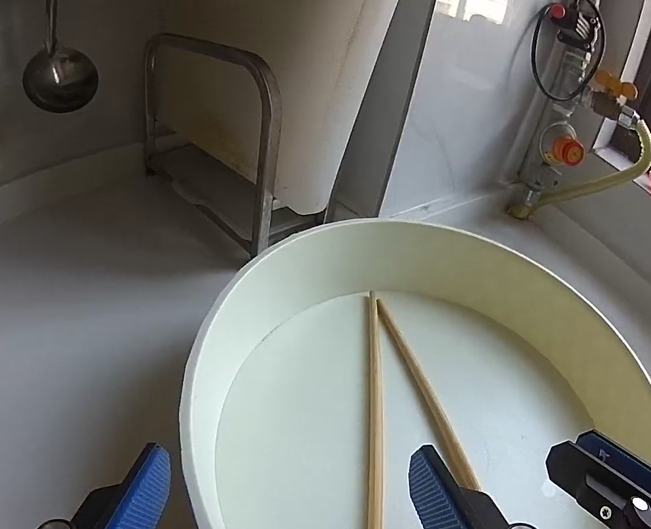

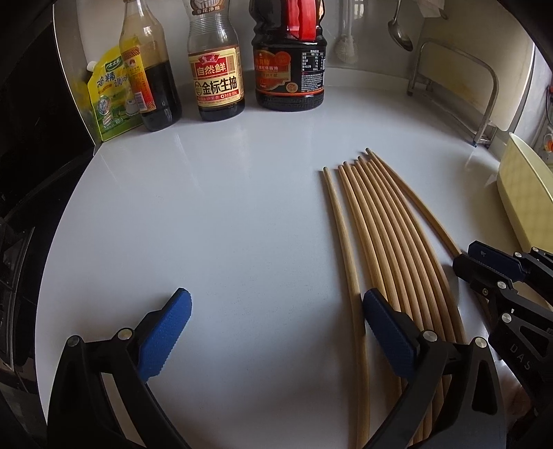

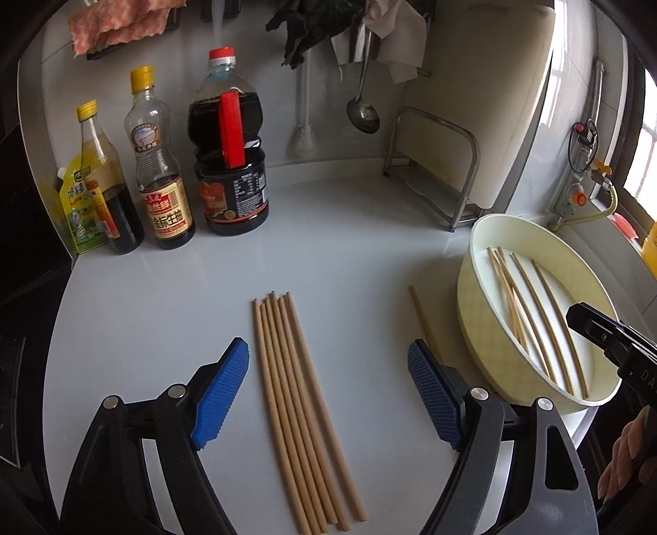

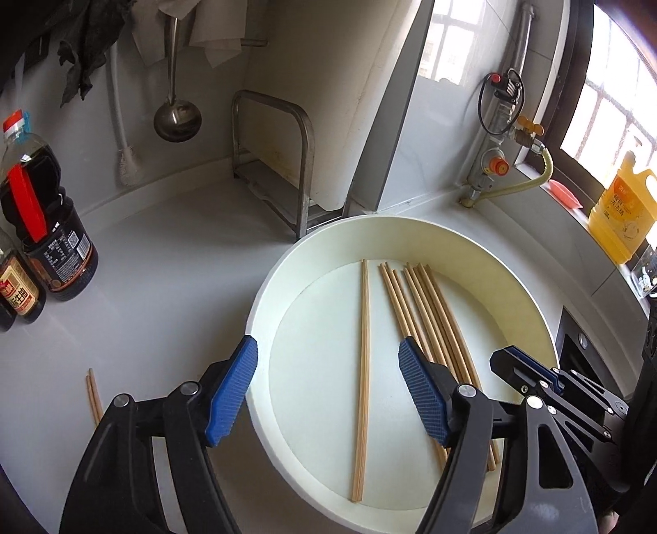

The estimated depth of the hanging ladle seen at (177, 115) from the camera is 23.5 centimeters.
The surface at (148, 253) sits 27.5 centimeters from the camera.
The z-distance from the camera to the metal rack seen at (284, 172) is 29.1 centimeters.
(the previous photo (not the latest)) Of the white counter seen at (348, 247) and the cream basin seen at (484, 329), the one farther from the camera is the white counter.
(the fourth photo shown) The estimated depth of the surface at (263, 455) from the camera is 16.2 centimeters.
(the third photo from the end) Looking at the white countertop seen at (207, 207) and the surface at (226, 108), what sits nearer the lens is the white countertop seen at (207, 207).
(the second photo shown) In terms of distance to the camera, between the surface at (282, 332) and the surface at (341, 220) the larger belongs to the surface at (341, 220).
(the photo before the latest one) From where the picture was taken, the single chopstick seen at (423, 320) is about 25.9 centimeters away.
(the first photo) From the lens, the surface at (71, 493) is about 16.8 centimeters away.
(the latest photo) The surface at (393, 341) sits 22.2 centimeters from the camera.
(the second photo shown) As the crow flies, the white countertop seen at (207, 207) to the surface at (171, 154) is 10.6 centimeters.
